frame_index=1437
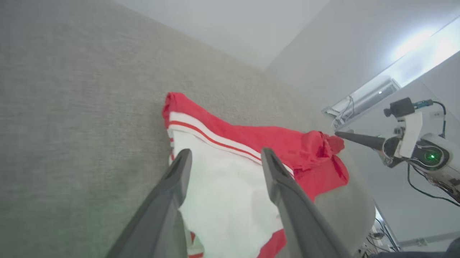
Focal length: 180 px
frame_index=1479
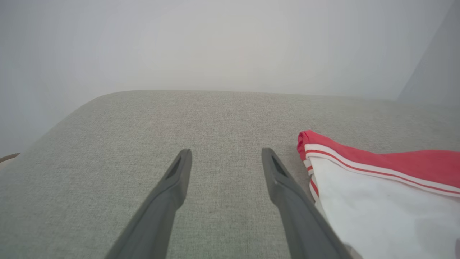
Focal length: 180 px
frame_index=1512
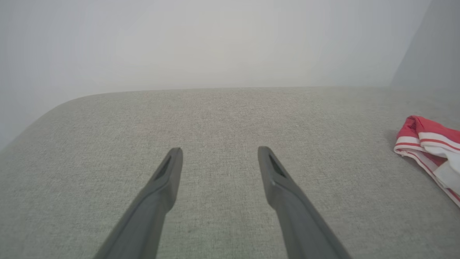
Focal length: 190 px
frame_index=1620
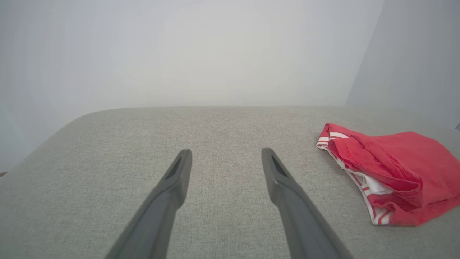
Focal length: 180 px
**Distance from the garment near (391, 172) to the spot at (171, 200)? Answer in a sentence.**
The 3D distance between the spot at (171, 200) and the garment near (391, 172) comes to 11.4 inches.

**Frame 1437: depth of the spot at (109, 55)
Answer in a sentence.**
In camera coordinates, the spot at (109, 55) has a depth of 8.5 inches.

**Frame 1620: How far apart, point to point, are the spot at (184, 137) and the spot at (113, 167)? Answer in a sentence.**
As the crow flies, the spot at (184, 137) to the spot at (113, 167) is 5.0 inches.

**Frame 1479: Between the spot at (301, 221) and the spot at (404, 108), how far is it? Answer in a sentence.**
Measured point to point, the spot at (404, 108) and the spot at (301, 221) are 18.0 inches apart.

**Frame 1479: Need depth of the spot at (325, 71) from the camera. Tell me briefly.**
The spot at (325, 71) is at a depth of 23.7 inches.

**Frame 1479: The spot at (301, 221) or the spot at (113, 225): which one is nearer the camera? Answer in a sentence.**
Of the spot at (301, 221) and the spot at (113, 225), nearest the camera position is the spot at (301, 221).

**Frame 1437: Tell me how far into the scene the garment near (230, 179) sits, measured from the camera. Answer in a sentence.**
In camera coordinates, the garment near (230, 179) has a depth of 7.5 inches.

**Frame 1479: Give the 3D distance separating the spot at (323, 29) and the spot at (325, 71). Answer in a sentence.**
The direct distance between the spot at (323, 29) and the spot at (325, 71) works out to 5.5 inches.

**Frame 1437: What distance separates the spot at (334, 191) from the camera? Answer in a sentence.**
Seen from the camera, the spot at (334, 191) lies at a depth of 13.9 inches.

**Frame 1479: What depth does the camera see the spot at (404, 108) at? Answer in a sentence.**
The z-distance from the camera to the spot at (404, 108) is 14.0 inches.

